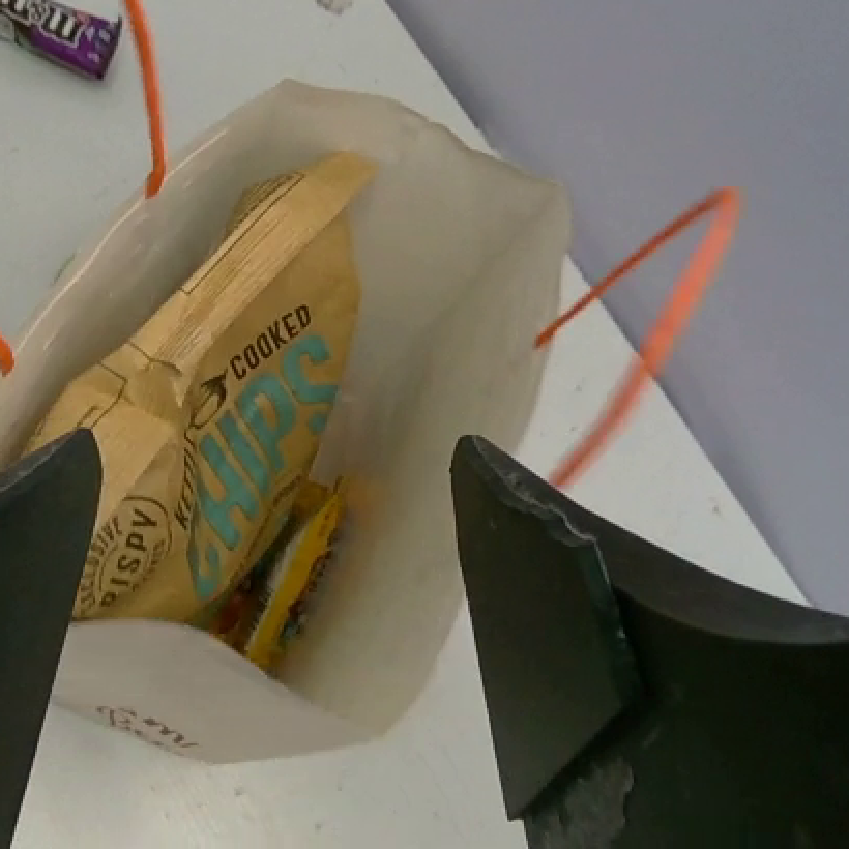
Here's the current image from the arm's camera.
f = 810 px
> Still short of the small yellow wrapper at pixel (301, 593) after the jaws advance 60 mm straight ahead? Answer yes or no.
yes
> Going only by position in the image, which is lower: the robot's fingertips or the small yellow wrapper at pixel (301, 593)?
In the image, the small yellow wrapper at pixel (301, 593) appears lower than the robot's fingertips.
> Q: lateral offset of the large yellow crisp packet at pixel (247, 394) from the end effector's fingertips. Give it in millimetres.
Roughly 18 mm to the left for the large yellow crisp packet at pixel (247, 394).
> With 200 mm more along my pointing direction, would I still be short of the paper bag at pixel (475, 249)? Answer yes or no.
no
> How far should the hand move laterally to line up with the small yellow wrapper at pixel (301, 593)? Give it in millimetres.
From here, 2 mm to the right.
